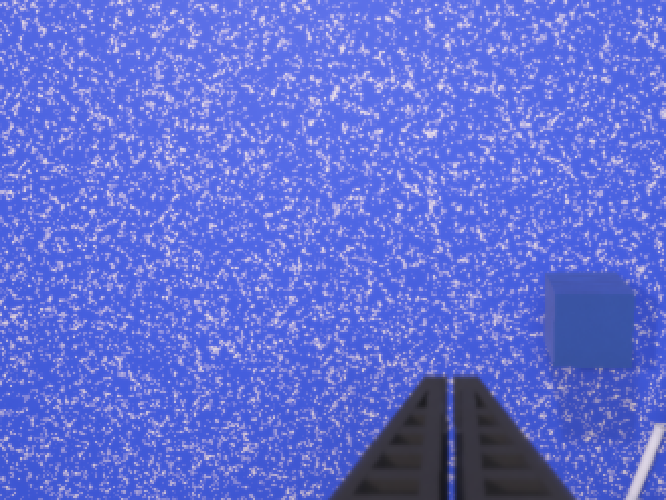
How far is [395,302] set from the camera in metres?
0.266

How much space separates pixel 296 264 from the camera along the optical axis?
0.270 metres

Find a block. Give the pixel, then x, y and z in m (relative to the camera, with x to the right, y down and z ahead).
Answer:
(588,320), at (0.089, 0.025, 0.226)

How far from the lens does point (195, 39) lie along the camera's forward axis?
0.842ft

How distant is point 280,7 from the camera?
0.814 ft

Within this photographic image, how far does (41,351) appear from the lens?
29.8 cm

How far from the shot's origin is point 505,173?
24.6 centimetres

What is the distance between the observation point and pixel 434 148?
249mm

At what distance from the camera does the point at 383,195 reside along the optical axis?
257mm
